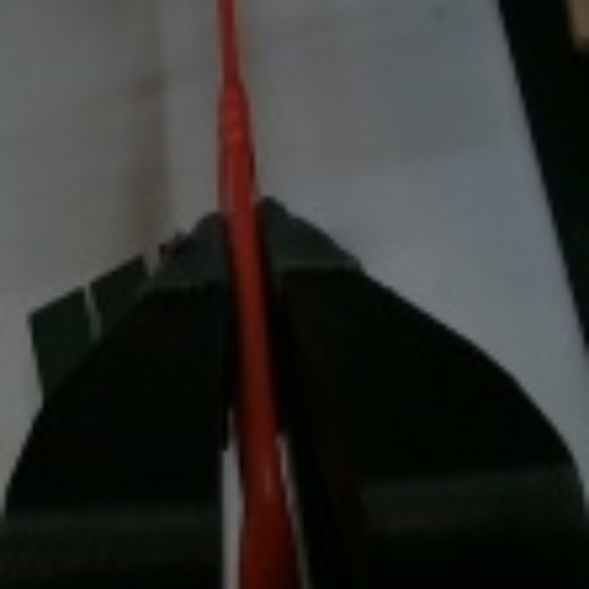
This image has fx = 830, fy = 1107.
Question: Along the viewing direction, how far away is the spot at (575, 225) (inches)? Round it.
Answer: Somewhere near 12 in.

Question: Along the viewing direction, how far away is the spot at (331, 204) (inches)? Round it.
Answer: Somewhere near 13 in.

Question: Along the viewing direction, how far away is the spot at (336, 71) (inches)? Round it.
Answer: Somewhere near 14 in.

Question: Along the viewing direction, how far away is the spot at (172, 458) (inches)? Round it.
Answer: Somewhere near 3 in.

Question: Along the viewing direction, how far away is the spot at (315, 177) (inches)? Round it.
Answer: Somewhere near 13 in.

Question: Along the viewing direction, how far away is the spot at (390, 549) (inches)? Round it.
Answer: Somewhere near 3 in.

